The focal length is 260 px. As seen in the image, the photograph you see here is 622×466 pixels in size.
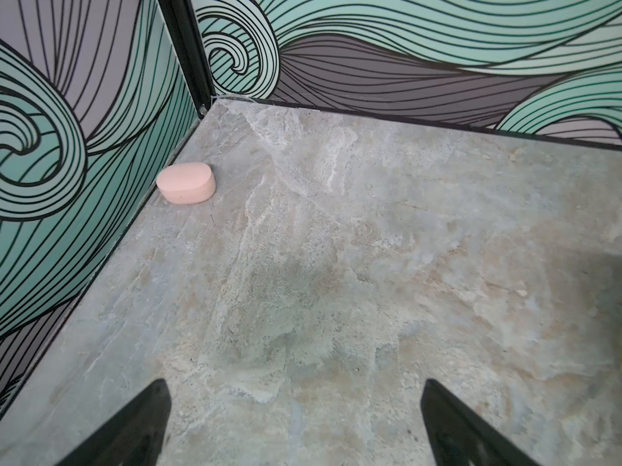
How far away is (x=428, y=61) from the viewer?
35.4 cm

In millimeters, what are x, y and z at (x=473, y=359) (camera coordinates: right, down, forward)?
(128, 95, 214)

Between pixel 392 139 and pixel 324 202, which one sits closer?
pixel 324 202

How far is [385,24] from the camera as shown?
1.098 ft

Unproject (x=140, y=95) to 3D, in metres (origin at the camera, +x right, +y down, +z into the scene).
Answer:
(-0.217, -0.164, 0.322)

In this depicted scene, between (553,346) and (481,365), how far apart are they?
0.206 feet

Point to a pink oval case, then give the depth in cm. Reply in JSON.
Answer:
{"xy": [186, 183], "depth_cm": 27.3}

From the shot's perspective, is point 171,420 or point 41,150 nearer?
point 171,420

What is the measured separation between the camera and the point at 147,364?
0.203 m

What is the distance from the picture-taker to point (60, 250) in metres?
0.255

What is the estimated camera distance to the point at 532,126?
0.387 m

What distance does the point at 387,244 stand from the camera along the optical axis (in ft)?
0.880

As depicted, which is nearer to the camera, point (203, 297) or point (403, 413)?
point (403, 413)

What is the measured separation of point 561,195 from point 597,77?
15.0 centimetres

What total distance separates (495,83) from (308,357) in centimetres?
39.5

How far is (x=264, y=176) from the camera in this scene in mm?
314

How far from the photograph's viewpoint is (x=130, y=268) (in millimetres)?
247

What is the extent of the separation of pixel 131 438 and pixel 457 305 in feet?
0.804
